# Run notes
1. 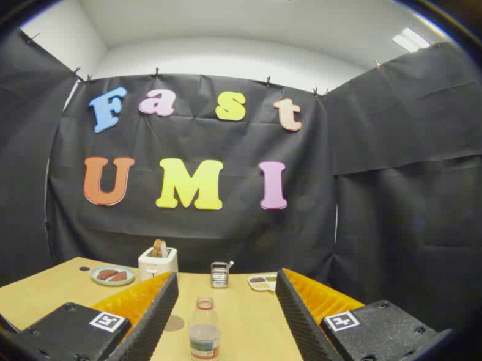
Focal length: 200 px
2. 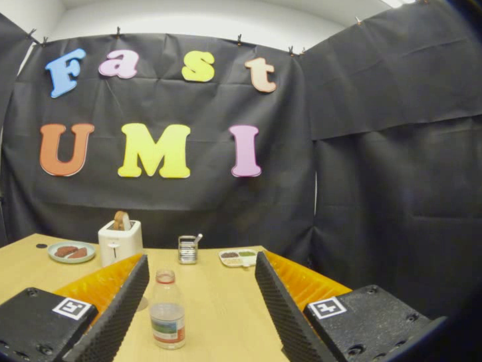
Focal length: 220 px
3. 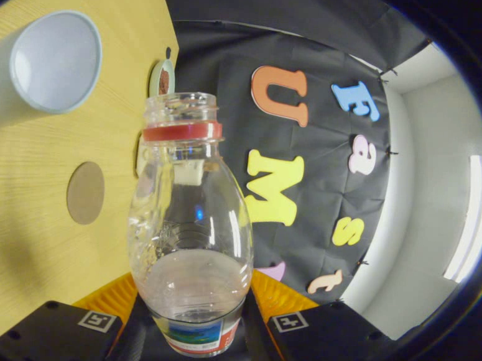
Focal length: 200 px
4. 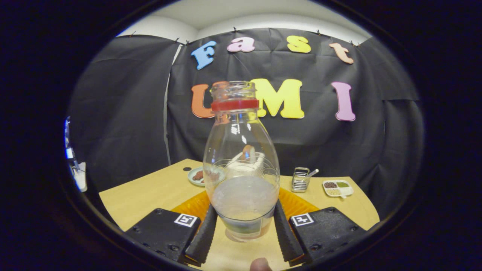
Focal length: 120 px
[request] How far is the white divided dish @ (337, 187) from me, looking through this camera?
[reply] The white divided dish @ (337, 187) appears at a camera distance of 41.0 cm.
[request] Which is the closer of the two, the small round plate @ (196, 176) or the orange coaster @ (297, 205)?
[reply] Out of the small round plate @ (196, 176) and the orange coaster @ (297, 205), closest to the camera is the orange coaster.
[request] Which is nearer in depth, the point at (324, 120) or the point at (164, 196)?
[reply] Between the point at (164, 196) and the point at (324, 120), the nearer to the camera turns out to be the point at (164, 196).
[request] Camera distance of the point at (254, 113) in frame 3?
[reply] The distance between the lens and the point at (254, 113) in frame 3 is 83.8 cm.
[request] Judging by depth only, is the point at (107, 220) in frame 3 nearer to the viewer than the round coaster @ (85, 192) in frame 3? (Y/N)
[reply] N
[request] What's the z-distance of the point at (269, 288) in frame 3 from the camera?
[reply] From the look of it, the point at (269, 288) in frame 3 is 10.1 cm from the camera.
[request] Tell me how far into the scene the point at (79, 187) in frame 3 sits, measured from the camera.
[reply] The distance between the camera and the point at (79, 187) in frame 3 comes out to 24.1 cm.
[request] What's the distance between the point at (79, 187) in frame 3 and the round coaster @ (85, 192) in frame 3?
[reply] Between the point at (79, 187) in frame 3 and the round coaster @ (85, 192) in frame 3, the distance is 2.0 cm.
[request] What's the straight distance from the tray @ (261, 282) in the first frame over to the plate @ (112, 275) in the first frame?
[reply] Measured in 3D, the distance from the tray @ (261, 282) in the first frame to the plate @ (112, 275) in the first frame is 63.8 cm.
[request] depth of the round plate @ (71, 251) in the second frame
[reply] The distance from the camera to the round plate @ (71, 251) in the second frame is 60.6 cm.
